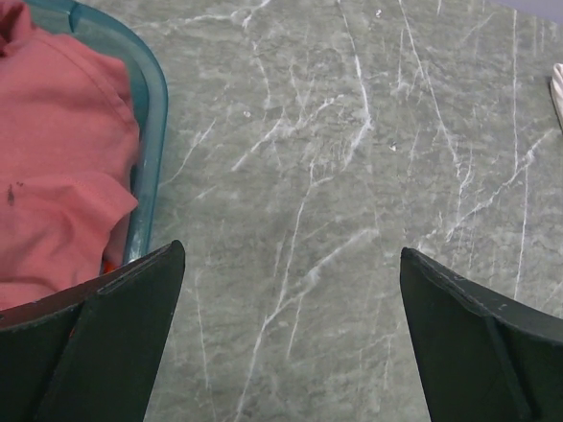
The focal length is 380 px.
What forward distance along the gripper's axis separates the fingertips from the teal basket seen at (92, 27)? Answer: 204 mm.
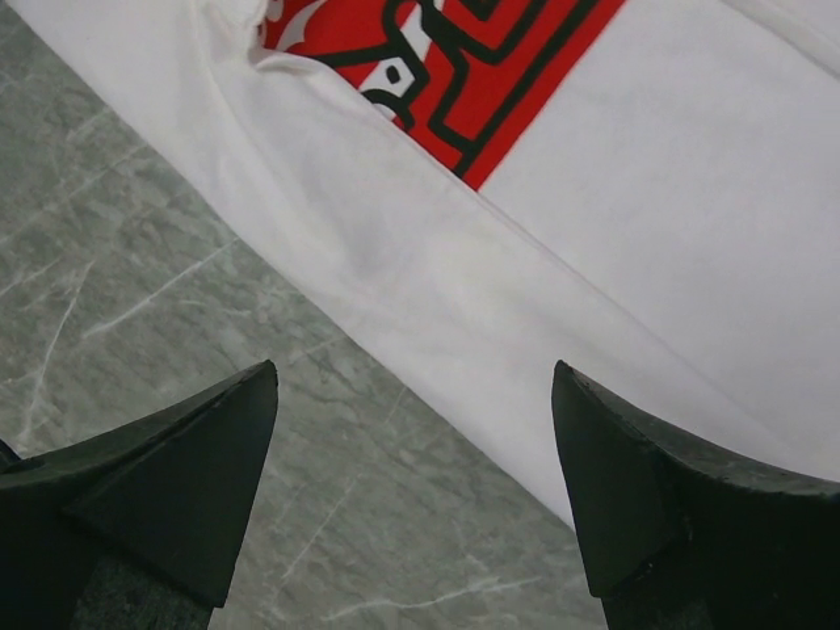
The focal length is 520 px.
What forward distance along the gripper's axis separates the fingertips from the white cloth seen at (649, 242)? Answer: 95 mm.
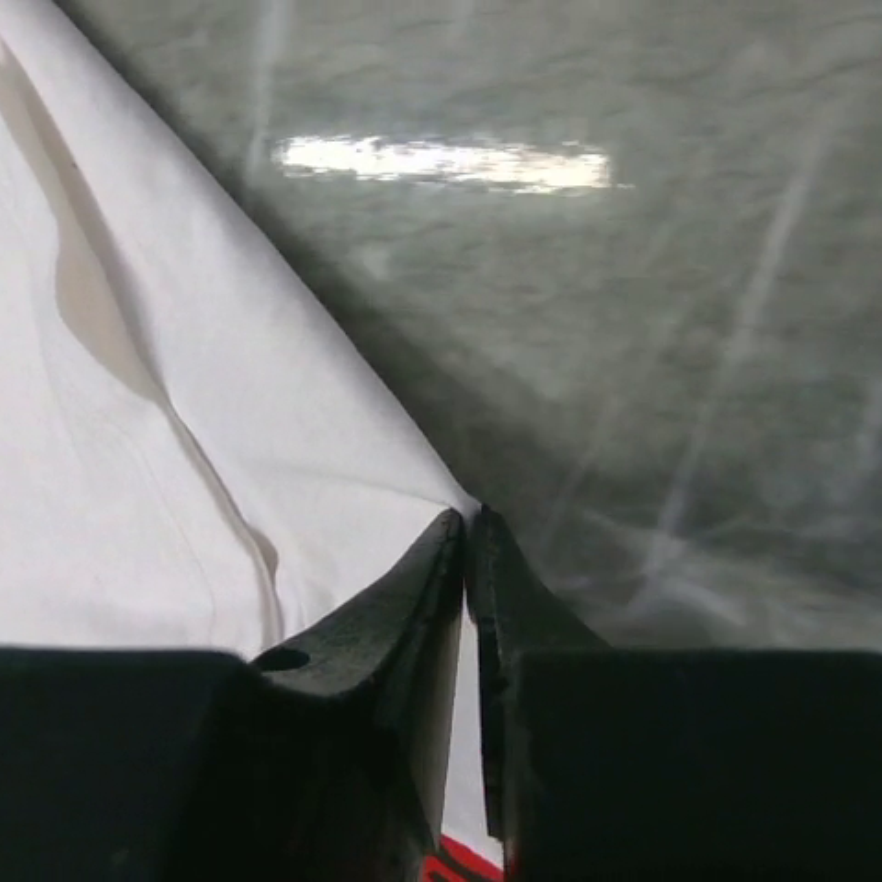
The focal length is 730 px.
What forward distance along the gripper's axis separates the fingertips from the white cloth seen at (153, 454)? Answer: 38 mm.
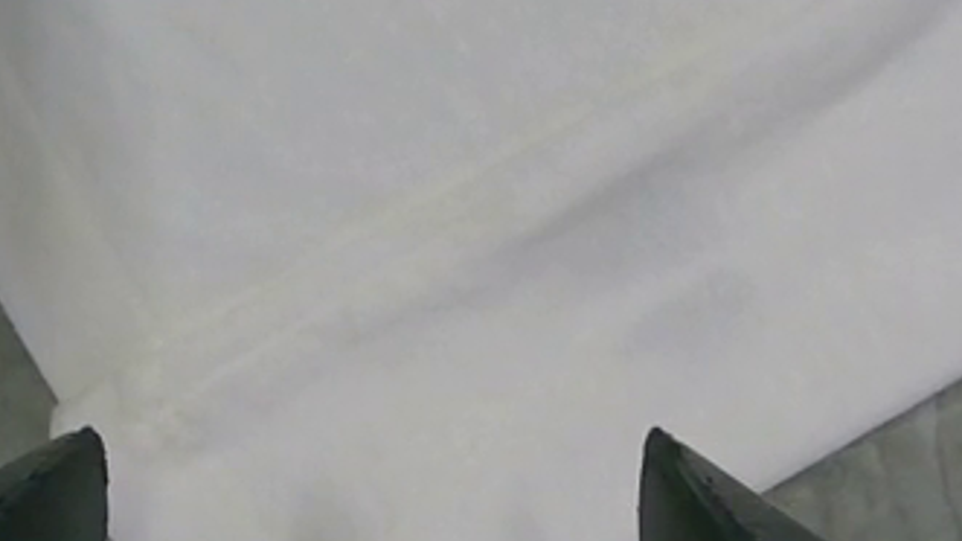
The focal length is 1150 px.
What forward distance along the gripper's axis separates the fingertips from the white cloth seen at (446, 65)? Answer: 102 mm.
